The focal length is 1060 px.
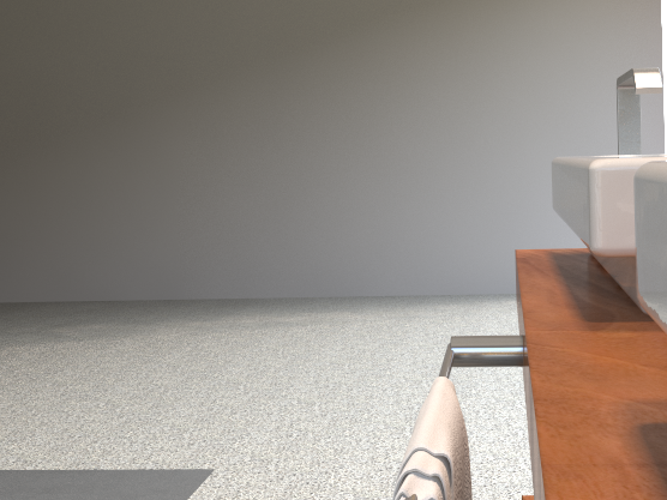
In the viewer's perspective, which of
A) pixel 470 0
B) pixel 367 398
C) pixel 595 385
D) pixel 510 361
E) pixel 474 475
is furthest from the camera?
pixel 470 0

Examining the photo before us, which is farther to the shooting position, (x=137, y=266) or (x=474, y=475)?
(x=137, y=266)

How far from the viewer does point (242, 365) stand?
4.60 meters

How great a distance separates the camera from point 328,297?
263 inches

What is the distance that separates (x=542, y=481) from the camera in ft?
1.69

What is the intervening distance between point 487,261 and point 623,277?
5.48 meters

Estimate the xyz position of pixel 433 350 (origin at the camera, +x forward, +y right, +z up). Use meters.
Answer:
(4.75, 0.45, -0.45)

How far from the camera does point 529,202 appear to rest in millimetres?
6476

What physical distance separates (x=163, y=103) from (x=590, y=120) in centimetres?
268

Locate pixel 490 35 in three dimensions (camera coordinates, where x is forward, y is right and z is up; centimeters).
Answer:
(642, 96, 132)

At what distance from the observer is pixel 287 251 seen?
6744 mm

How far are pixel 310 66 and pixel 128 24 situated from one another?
1.19 m

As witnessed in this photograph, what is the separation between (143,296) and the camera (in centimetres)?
692

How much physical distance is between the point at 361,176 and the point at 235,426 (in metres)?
3.27

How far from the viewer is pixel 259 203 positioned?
6748 millimetres

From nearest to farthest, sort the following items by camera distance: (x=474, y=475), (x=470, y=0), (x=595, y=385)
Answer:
(x=595, y=385)
(x=474, y=475)
(x=470, y=0)

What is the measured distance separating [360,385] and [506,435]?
92 cm

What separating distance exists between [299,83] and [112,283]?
175cm

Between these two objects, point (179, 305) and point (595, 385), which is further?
point (179, 305)

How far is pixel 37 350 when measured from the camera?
5181 mm

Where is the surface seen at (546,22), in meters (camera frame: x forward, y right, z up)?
(6.36, 1.30, 1.39)

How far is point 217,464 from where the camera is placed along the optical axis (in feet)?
10.3
